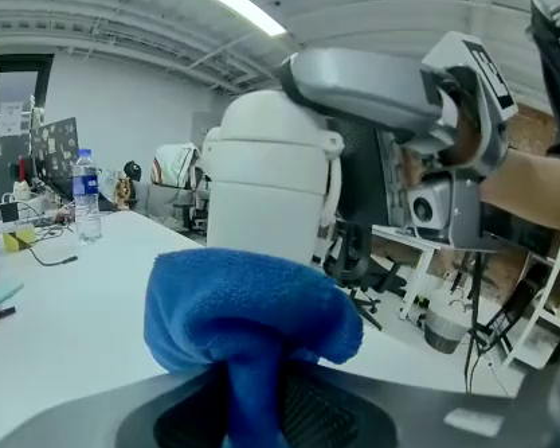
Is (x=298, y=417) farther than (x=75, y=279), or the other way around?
(x=75, y=279)

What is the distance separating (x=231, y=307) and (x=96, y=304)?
0.258 metres

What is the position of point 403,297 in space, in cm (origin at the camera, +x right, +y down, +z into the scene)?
(153.6, 83.4, 224.0)

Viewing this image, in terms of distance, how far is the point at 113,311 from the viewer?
0.185 metres

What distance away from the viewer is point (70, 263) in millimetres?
262

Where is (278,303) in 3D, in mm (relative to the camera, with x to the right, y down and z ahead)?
(0, 30, 73)

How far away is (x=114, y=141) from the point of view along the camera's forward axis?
7.819 feet

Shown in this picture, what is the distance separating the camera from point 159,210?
5.185ft

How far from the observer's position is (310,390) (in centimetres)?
7.0

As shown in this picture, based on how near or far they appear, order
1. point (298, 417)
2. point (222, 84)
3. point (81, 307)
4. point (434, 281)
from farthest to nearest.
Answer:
point (222, 84) > point (434, 281) > point (81, 307) > point (298, 417)

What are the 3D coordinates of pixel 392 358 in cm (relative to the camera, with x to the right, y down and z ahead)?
(14.9, 16.0, 21.0)

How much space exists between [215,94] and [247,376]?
14.607 feet

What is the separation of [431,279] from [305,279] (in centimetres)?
282.1

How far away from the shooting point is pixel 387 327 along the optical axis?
1.570 meters

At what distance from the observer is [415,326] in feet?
5.425

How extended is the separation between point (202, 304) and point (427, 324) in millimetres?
2172

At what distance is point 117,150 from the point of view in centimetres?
244.0

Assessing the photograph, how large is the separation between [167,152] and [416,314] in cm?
292.7

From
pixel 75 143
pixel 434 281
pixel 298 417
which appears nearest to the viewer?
pixel 298 417

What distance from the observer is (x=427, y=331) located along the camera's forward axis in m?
1.464

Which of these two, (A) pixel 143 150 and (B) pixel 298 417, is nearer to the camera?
(B) pixel 298 417

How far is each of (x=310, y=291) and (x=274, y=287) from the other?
15 mm

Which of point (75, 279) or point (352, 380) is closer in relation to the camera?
point (352, 380)
